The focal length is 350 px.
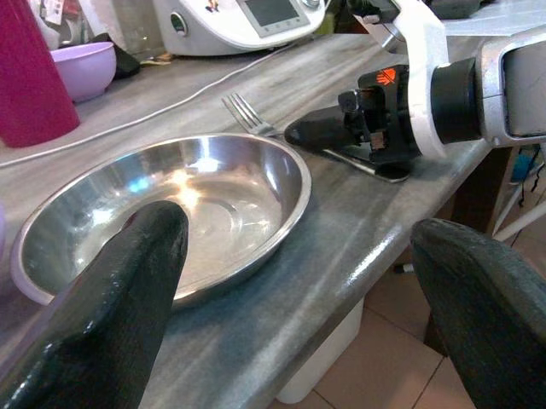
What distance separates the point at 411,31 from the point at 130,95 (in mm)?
413

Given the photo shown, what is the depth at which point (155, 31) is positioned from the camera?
0.680 m

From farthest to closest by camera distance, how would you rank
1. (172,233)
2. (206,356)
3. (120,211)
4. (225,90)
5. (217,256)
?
1. (225,90)
2. (120,211)
3. (217,256)
4. (206,356)
5. (172,233)

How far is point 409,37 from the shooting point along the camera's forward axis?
19.1cm

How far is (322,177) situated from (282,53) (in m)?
0.418

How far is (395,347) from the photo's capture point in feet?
2.841

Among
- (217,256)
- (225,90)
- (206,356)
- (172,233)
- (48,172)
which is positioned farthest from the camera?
(225,90)

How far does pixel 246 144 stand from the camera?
236 millimetres

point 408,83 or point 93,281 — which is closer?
point 93,281

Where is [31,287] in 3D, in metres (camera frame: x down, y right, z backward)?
(0.036, -0.105, -0.149)

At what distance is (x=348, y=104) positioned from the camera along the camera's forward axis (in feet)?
0.697

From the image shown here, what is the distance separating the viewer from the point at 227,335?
0.487ft

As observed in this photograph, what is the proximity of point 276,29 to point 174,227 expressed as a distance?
0.569m

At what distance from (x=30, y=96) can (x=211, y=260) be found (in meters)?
0.317

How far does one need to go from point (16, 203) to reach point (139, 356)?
0.896 feet

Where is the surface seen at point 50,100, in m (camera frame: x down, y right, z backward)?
(-0.115, -0.247, -0.378)

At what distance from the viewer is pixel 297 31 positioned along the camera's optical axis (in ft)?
1.948

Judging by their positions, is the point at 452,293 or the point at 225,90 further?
the point at 225,90

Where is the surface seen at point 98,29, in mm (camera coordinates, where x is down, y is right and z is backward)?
(-299, -303, -587)

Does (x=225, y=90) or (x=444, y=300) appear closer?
(x=444, y=300)

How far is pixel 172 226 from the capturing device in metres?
0.090

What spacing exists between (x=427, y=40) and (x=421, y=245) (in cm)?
14.7

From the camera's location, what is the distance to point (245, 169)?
237 mm
